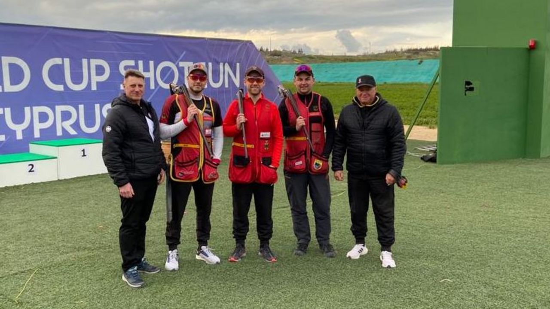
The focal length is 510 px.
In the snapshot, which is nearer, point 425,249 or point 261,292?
point 261,292

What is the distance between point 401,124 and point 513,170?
5.40m

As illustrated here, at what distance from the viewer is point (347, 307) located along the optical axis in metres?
3.36

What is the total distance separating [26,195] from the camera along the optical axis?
264 inches

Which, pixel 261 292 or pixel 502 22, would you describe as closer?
pixel 261 292

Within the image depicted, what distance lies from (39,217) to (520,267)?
15.7ft

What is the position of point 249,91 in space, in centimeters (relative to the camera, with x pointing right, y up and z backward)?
(-21, 51, -413)

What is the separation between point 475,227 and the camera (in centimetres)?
527

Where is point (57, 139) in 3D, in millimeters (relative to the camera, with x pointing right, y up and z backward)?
(-3812, 268, -8953)

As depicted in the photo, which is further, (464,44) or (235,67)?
(235,67)

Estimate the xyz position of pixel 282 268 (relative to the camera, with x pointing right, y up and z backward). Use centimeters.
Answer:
(6, -92, -412)

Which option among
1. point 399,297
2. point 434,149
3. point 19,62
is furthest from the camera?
point 434,149

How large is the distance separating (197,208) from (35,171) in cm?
443

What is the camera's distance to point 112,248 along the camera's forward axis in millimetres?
4602

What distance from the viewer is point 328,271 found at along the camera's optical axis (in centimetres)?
405

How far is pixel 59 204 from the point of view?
620 cm

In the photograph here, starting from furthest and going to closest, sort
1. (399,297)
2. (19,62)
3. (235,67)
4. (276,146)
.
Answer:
1. (235,67)
2. (19,62)
3. (276,146)
4. (399,297)

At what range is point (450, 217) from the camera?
5668 mm

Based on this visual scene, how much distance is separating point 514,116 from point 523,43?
140 centimetres

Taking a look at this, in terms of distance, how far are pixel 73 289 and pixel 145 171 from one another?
988 millimetres

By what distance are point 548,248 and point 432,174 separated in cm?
372

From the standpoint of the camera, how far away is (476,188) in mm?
7242

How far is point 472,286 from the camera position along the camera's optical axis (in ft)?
12.2
